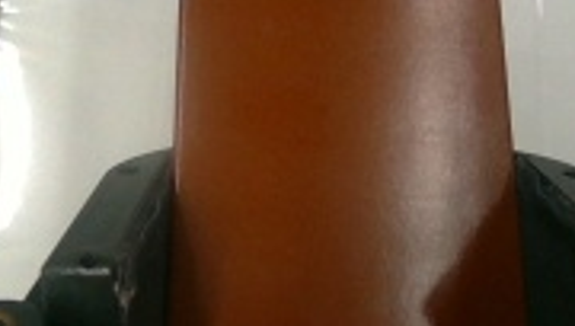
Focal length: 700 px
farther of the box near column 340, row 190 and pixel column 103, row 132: Pixel column 103, row 132.
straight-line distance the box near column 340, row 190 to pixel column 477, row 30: 3.0 centimeters.
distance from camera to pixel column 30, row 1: 16.4 centimeters.
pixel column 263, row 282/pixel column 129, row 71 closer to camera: Pixel column 263, row 282.
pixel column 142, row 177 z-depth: 8.9 centimeters.
